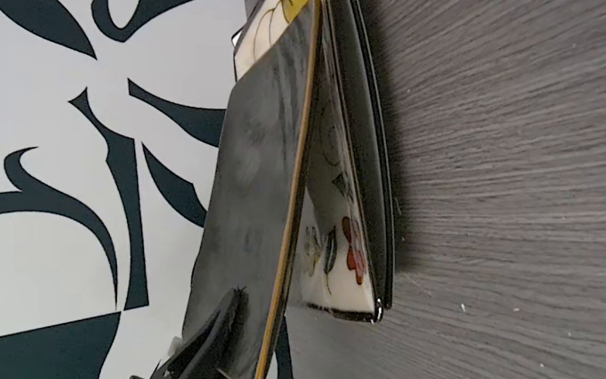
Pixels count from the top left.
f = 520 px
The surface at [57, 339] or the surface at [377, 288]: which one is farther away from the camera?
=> It would be the surface at [57, 339].
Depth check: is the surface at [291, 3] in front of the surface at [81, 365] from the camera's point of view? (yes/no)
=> yes
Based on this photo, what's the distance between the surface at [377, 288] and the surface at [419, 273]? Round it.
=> I get 3 centimeters.
